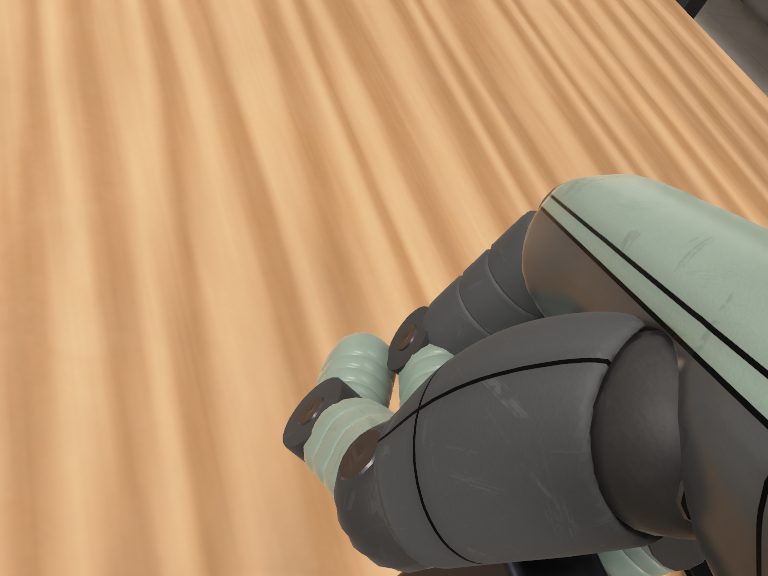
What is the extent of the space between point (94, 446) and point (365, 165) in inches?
11.65

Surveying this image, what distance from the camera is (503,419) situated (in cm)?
9.6

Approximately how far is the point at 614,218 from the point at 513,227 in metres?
0.05

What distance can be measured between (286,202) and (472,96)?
261mm

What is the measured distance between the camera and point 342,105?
1.874 ft

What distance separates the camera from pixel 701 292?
8.8 centimetres

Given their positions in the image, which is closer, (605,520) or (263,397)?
(605,520)

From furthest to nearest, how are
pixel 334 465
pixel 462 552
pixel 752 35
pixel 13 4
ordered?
pixel 752 35 → pixel 13 4 → pixel 334 465 → pixel 462 552

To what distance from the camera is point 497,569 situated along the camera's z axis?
5.21 inches

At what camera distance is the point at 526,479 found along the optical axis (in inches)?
3.70

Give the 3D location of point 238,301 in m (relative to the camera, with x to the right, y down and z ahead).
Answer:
(-0.090, 0.008, 0.413)

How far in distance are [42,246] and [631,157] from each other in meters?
0.54

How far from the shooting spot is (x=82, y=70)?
494 mm

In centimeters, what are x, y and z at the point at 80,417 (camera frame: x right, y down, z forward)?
(-15.3, 6.5, 33.8)

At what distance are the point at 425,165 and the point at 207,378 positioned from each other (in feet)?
0.90

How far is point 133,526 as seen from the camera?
0.32 meters

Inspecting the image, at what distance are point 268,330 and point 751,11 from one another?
3.96 meters

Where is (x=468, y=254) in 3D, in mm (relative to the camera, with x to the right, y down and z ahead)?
(64, -25, 508)

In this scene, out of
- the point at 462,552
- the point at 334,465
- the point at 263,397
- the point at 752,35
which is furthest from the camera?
the point at 752,35

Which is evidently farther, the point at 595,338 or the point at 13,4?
the point at 13,4

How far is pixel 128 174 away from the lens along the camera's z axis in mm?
447

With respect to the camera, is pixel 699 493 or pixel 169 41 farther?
pixel 169 41

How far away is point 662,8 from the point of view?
0.96 meters
